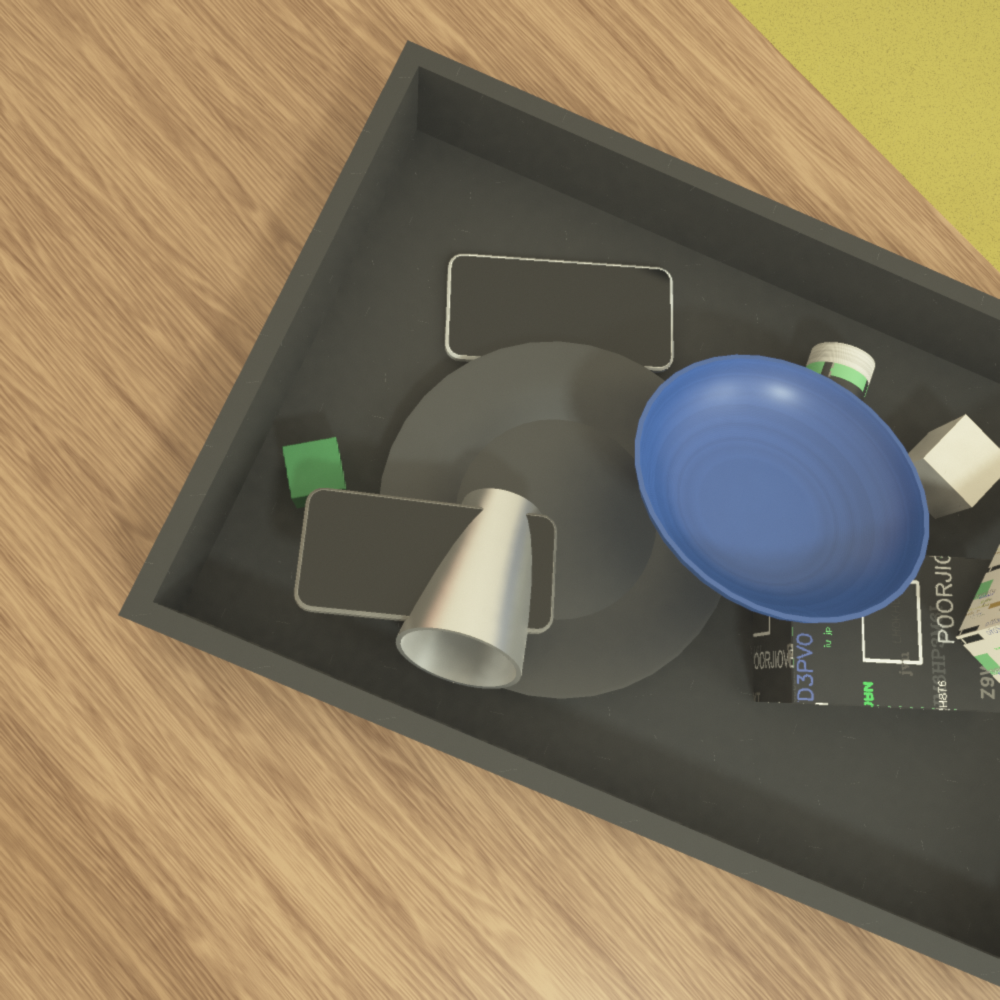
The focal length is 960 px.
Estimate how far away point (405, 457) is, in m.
0.622
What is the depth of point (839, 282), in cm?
65.5
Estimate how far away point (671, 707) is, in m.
0.625
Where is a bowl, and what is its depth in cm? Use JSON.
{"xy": [781, 489], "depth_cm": 60.3}
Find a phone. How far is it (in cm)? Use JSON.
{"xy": [396, 554], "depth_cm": 55.8}
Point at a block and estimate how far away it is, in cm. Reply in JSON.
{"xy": [313, 468], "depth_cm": 59.7}
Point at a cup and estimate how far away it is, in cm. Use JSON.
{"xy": [477, 599], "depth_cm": 53.7}
